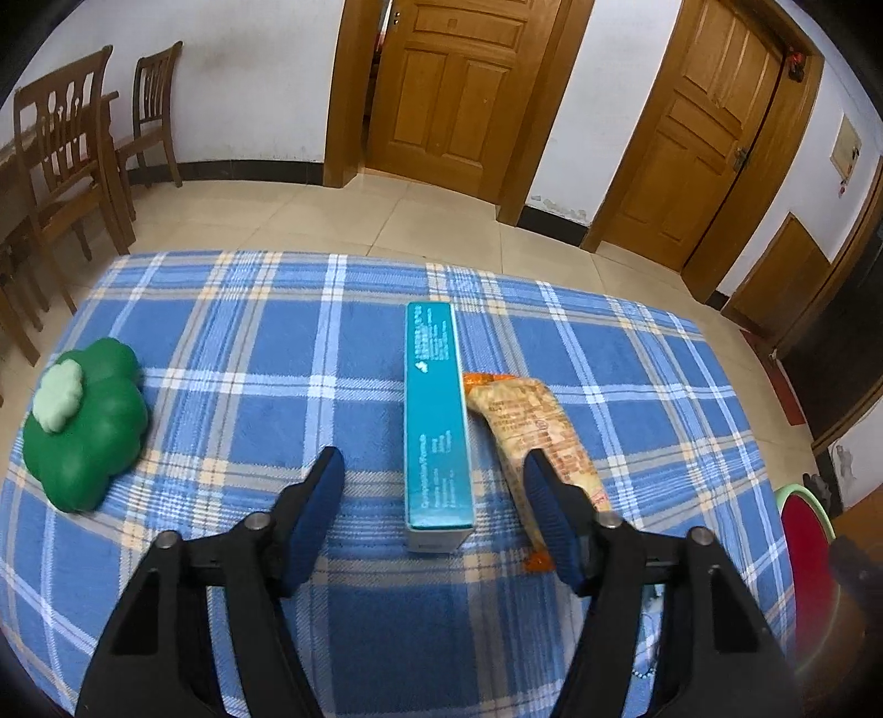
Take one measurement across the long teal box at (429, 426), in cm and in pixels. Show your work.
Real span: about 1.8 cm
Endpoints: (404, 427), (466, 426)
Span in pixels = sqrt((466 - 404)^2 + (427 - 426)^2) = 62 px
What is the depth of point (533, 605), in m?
0.110
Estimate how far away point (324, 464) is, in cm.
10.1
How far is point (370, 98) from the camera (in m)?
1.375
